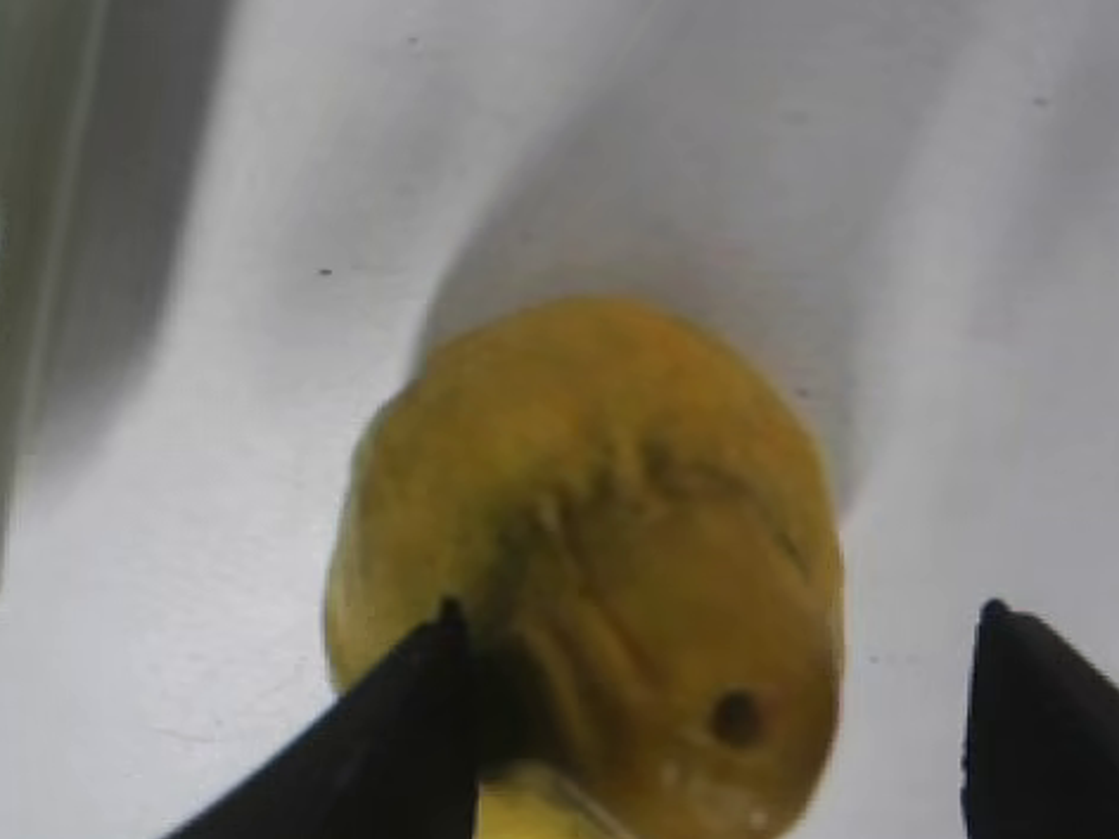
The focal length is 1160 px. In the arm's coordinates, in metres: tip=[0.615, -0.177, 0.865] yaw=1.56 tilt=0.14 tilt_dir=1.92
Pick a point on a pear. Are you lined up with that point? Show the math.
Pear: at (593, 591)
Where the gripper would land: (724, 694)
Error right in the image ≈ -0.013 m
Error up in the image ≈ 0.014 m
Image right, in the arm's axes = (cos(yaw), sin(yaw)) = (cos(1.56), sin(1.56)) = (0.011, 1.000)
Image up, in the arm's axes = (-sin(yaw), cos(yaw)) = (-1.000, 0.011)
Move = error right · image right + error up · image up = -0.013 · (0.011, 1.000) + 0.014 · (-1.000, 0.011) = (-0.014, -0.013) m
Target = tip + move = (0.615, -0.177) + (-0.014, -0.013) = (0.601, -0.190) m
Length of the move = √((-0.014)² + (-0.013)²) = 0.019 m
Lined up (within 0.02 m)? 0.019 < 0.02, so yes
